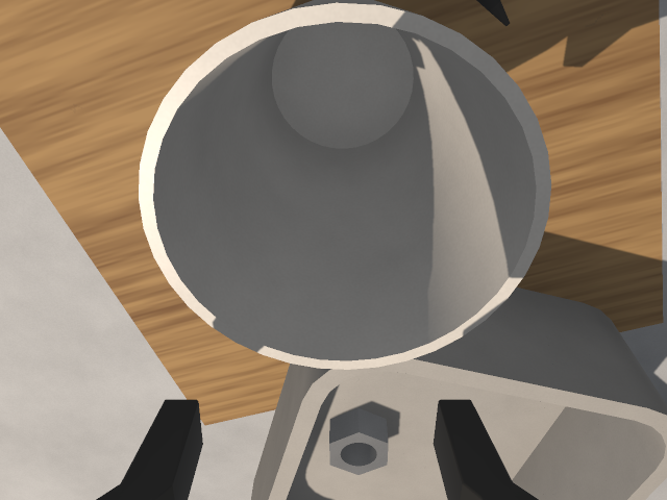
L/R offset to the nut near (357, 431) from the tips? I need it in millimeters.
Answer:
About 19 millimeters right, I think.
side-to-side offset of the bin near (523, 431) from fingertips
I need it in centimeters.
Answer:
Estimate: 11.6 centimeters right.
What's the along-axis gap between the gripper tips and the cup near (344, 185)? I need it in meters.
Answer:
The cup near (344, 185): 0.095 meters.
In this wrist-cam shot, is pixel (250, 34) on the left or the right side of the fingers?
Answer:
I'm going with left.
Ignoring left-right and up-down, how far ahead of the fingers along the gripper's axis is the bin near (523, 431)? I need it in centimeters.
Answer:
Approx. 14.5 centimeters.
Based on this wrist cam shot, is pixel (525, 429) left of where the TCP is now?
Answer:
No
